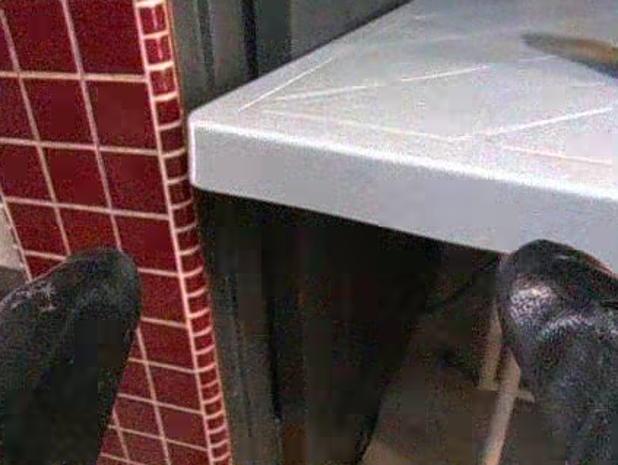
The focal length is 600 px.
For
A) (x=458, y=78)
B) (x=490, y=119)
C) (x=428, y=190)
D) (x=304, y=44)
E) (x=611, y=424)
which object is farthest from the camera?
(x=304, y=44)

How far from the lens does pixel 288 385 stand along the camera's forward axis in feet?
2.193

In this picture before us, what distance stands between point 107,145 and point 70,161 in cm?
3.5

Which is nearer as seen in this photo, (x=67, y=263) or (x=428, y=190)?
(x=67, y=263)

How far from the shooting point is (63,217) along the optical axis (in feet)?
1.440

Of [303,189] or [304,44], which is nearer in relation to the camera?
[303,189]

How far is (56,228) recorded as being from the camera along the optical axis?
0.447 m

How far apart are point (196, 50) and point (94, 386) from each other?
36.6cm

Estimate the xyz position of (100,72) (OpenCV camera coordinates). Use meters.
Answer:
(-0.130, -0.099, 0.369)

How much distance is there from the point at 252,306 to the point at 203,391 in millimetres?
96

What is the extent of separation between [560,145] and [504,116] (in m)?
0.050

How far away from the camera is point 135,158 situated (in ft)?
1.299

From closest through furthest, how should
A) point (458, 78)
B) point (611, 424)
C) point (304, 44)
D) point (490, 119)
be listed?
point (611, 424), point (490, 119), point (458, 78), point (304, 44)

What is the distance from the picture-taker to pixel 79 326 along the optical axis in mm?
74

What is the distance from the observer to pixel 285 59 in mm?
490

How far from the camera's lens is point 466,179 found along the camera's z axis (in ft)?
0.968

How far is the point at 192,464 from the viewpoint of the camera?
565 mm

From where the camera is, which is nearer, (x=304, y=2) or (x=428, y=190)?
(x=428, y=190)

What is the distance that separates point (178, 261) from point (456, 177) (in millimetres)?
220

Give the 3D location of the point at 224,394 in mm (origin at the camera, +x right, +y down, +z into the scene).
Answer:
(-80, 151, 553)

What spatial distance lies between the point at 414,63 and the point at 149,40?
21.7 cm

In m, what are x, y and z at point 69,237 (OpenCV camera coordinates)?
(-0.182, 0.004, 0.447)

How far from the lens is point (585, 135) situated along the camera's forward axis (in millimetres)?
339
